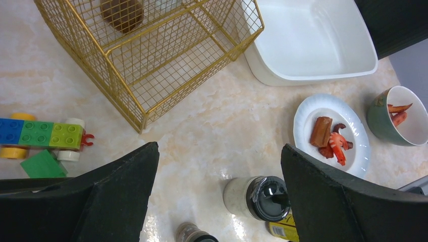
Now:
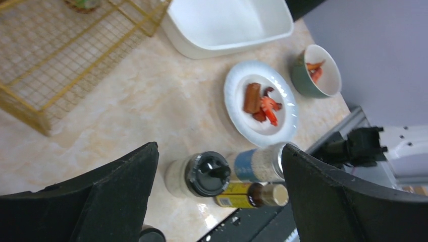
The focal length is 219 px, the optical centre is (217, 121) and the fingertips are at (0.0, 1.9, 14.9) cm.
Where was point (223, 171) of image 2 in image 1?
[286, 199]
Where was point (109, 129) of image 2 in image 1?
[185, 137]
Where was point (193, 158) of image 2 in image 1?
[257, 179]
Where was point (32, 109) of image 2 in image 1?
[143, 110]
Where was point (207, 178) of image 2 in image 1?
[269, 202]
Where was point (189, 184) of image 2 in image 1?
[249, 203]
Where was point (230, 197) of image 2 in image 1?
[284, 228]
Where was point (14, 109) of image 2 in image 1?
[126, 108]
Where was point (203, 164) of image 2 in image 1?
[266, 187]
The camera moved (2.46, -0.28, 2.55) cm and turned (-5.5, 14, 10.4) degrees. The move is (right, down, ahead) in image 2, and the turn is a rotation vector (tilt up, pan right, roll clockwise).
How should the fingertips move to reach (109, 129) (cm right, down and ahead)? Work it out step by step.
Same point in image 1: (185, 137)
Lens distortion: small, but the point shifts too little to triangulate reliably
Depth ≈ 34.8 cm
Right of the camera ≈ -17.4 cm
Down from the camera ≈ 1.4 cm
From the fingertips = (right, down, depth) − fingertips = (-17.4, 1.4, 34.8) − (0.0, 1.9, 14.9) = (-17.4, -0.5, 19.9) cm
Between the fingers? no
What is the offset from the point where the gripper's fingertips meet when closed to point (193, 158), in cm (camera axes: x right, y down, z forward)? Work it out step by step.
Same point in image 1: (257, 179)
Lens distortion: small
With the camera's turn undone = (257, 179) rotated by (5.5, -14, -10.4) degrees = (211, 153)
Shift in x = 211 − 193 = 18 px
Pixels from centre = 211 − 217 = -6 px
Depth = (focal length × move right − pixels from centre × move ahead) ÷ shift = (219 × 2.46 − (-6) × 2.55) ÷ 18 = (538.74 − (-15.3)) ÷ 18 = 554.04 ÷ 18 = 30.8 cm
Right of the camera = (x − centre x) × depth ÷ focal length = (193 − 217) × 30.8 ÷ 219 = -3.4 cm
Down from the camera = (y − centre y) × depth ÷ focal length = (158 − 121) × 30.8 ÷ 219 = 5.2 cm
From the fingertips = (right, down, depth) − fingertips = (-3.4, 5.2, 30.8) − (0.0, 1.9, 14.9) = (-3.4, 3.3, 15.9) cm
Between the fingers? no
